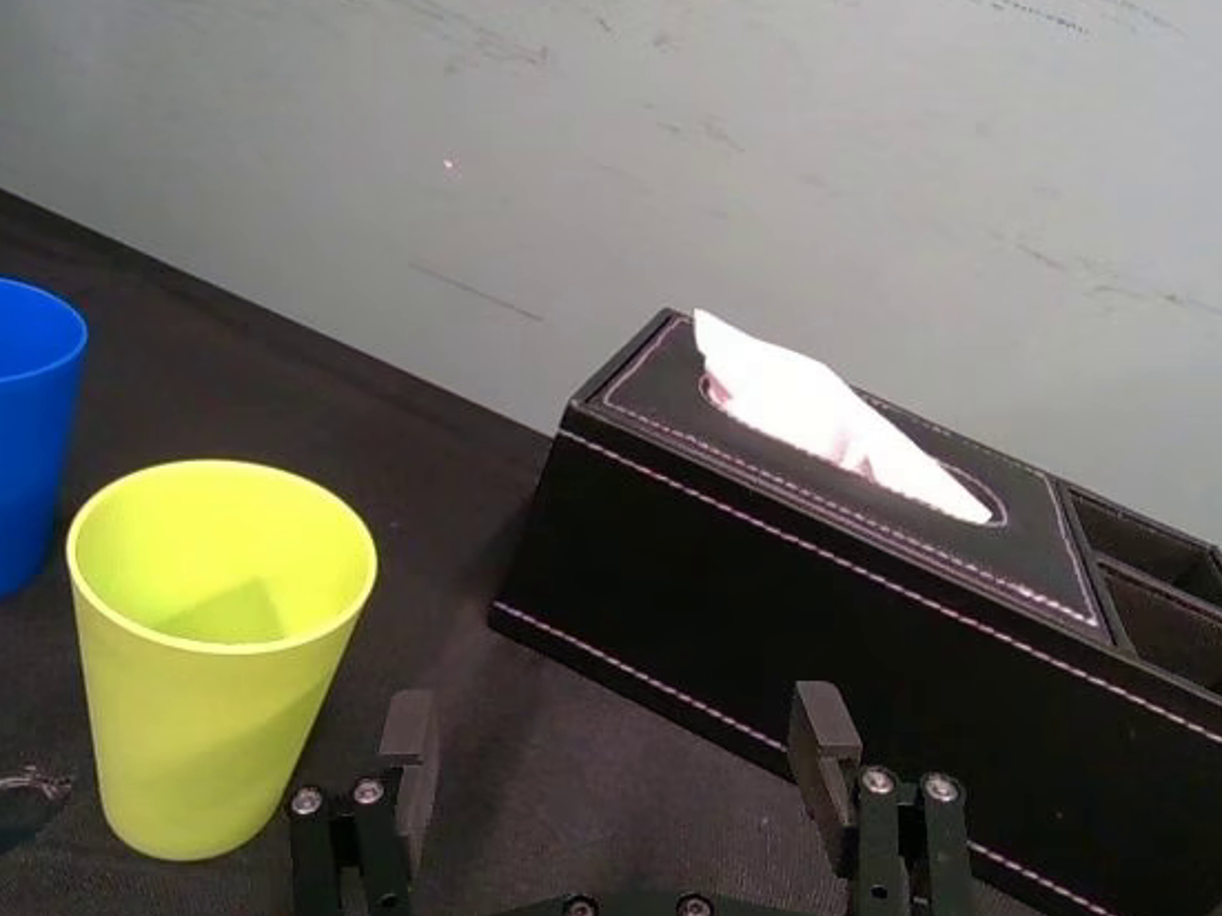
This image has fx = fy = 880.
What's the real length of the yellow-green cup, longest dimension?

Best guess, 9.2 cm.

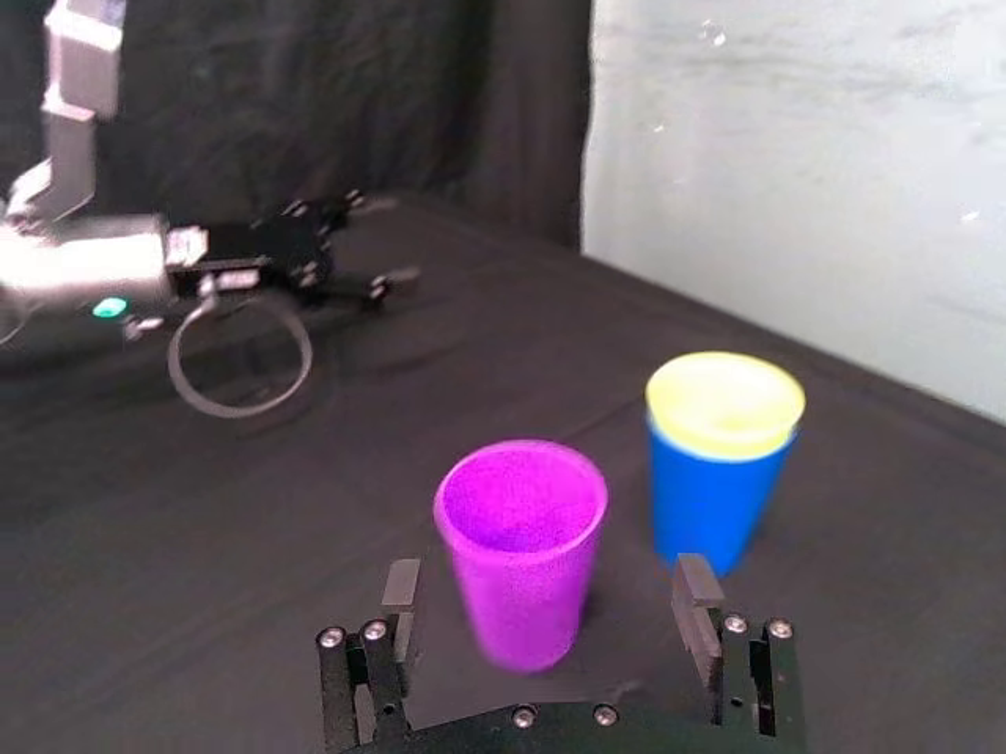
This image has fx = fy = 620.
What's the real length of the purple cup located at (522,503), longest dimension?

Best guess, 9.5 cm.

